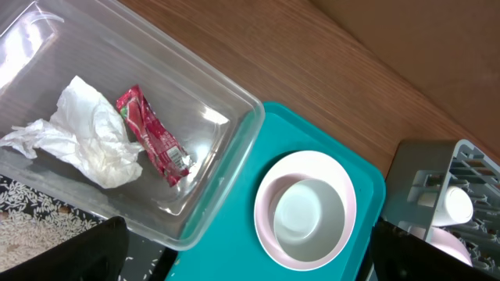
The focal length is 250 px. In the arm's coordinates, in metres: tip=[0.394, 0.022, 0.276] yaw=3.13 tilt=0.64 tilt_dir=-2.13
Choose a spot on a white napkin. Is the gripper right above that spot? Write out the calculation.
White napkin: at (82, 136)
Where the gripper would land: (178, 180)
Gap right in the image ≈ -0.111 m
Gap up in the image ≈ 0.055 m
Image right, in the arm's axes = (cos(yaw), sin(yaw)) = (cos(3.13), sin(3.13)) = (-1.000, 0.012)
Image up, in the arm's axes = (-sin(yaw), cos(yaw)) = (-0.012, -1.000)
Move = gap right × image right + gap up × image up = -0.111 × (-1.000, 0.012) + 0.055 × (-0.012, -1.000) = (0.110, -0.056) m
Goal = tip + move = (0.394, 0.022) + (0.110, -0.056) = (0.504, -0.034) m
Length of the move = √(0.110² + (-0.056)²) = 0.123 m
Lined up (within 0.02 m)? 0.123 ≥ 0.02, so no
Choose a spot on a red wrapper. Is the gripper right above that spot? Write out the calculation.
Red wrapper: at (169, 157)
Where the gripper would land: (178, 180)
Gap right in the image ≈ -0.015 m
Gap up in the image ≈ 0.032 m
Image right, in the arm's axes = (cos(yaw), sin(yaw)) = (cos(3.13), sin(3.13)) = (-1.000, 0.012)
Image up, in the arm's axes = (-sin(yaw), cos(yaw)) = (-0.012, -1.000)
Move = gap right × image right + gap up × image up = -0.015 × (-1.000, 0.012) + 0.032 × (-0.012, -1.000) = (0.015, -0.032) m
Goal = tip + move = (0.394, 0.022) + (0.015, -0.032) = (0.409, -0.010) m
Length of the move = √(0.015² + (-0.032)²) = 0.035 m
Lined up (within 0.02 m)? 0.035 ≥ 0.02, so no
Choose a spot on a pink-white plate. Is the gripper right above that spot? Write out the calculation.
Pink-white plate: at (306, 165)
Where the gripper would land: (178, 180)
Gap right in the image ≈ 0.201 m
Gap up in the image ≈ 0.022 m
Image right, in the arm's axes = (cos(yaw), sin(yaw)) = (cos(3.13), sin(3.13)) = (-1.000, 0.012)
Image up, in the arm's axes = (-sin(yaw), cos(yaw)) = (-0.012, -1.000)
Move = gap right × image right + gap up × image up = 0.201 × (-1.000, 0.012) + 0.022 × (-0.012, -1.000) = (-0.201, -0.020) m
Goal = tip + move = (0.394, 0.022) + (-0.201, -0.020) = (0.193, 0.002) m
Length of the move = √((-0.201)² + (-0.020)²) = 0.202 m
Lined up (within 0.02 m)? 0.202 ≥ 0.02, so no
